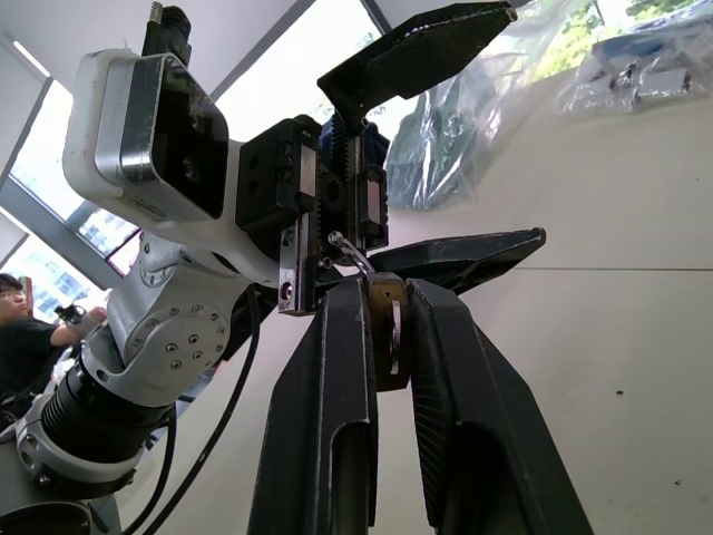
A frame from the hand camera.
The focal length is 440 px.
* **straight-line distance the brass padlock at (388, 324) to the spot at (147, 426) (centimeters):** 19.2
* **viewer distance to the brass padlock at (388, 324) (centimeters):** 9.1
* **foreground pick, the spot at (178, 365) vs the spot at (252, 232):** spot at (252, 232)
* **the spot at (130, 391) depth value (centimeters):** 21.0
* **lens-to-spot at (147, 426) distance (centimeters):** 22.8
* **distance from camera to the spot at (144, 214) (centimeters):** 13.0
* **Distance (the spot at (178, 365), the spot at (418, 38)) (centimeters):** 17.9
